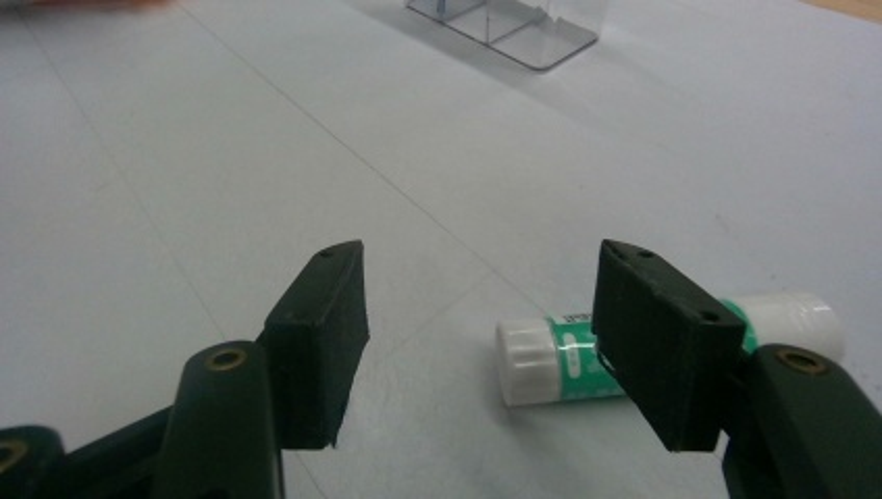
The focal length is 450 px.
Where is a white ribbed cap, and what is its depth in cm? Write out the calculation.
Position in the image: (525, 344)
Endpoints: (524, 321), (531, 402)
Apparent size = sqrt((531 - 524)^2 + (402 - 321)^2) = 81 px
Actual size ≈ 2.3 cm
Depth = focal length * actual size / apparent size = 450 * 2.3 / 81 = 12.8 cm
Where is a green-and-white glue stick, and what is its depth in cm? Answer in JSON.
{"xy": [552, 371], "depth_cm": 12.8}
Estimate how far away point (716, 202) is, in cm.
19.2
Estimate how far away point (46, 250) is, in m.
0.19
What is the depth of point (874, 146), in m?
0.21
